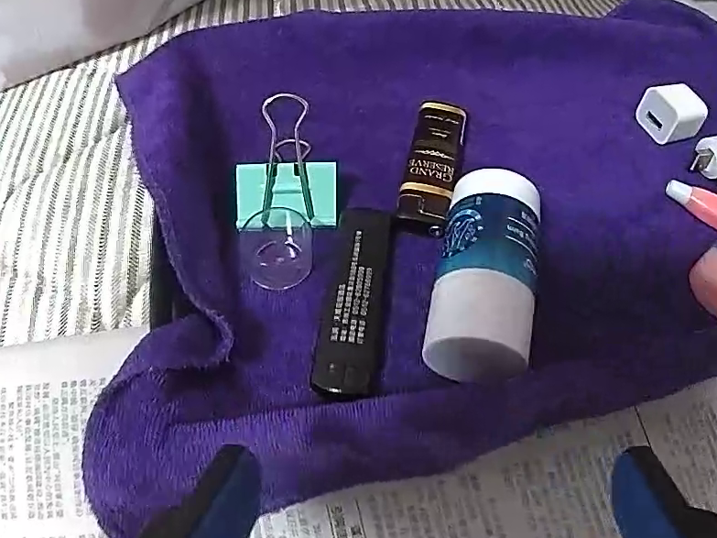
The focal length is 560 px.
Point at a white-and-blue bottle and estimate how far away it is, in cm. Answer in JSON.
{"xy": [487, 275], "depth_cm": 18.4}
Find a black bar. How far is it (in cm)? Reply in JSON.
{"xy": [354, 302], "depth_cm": 19.8}
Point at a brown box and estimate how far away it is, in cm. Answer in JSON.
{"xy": [437, 160], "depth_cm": 24.1}
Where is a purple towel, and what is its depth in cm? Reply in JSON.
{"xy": [537, 82], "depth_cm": 29.6}
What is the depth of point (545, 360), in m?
0.210
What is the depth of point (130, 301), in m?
0.204
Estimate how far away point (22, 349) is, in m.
0.180
